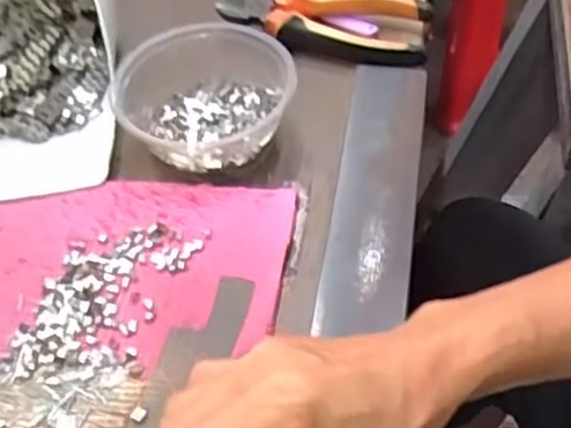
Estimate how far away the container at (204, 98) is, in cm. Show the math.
Edge pixels: (111, 89), (296, 89)
True span: about 11.6 cm
Apparent span = 296 - 111 = 185 px
Focal length: about 730 px
Depth = focal length * true span / apparent span = 730 * 11.6 / 185 = 45.8 cm
